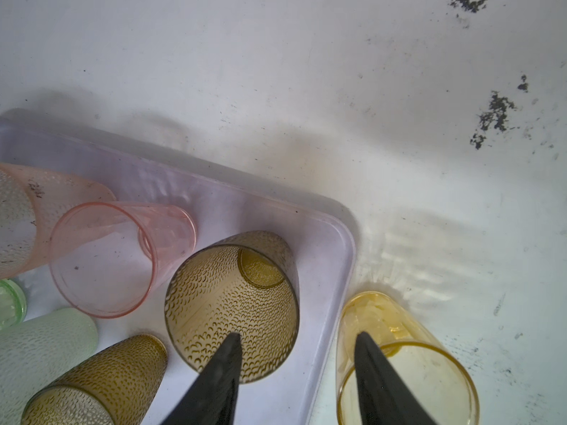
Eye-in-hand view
Input: For a robot that picked up the frosted green tumbler near [57, 343], which way would it carry it to reach the tray near [226, 209], left or right in the frame?
Output: right
Input: The tray near [226, 209] remains still. In the picture, must the frosted green tumbler near [57, 343] travel down or up to get to it?
Output: up
Input: If the gripper travels 3 inches the way it's pointing, do its fingertips stop short of the point level with the tray near [226, 209]? Yes or no?
Output: yes
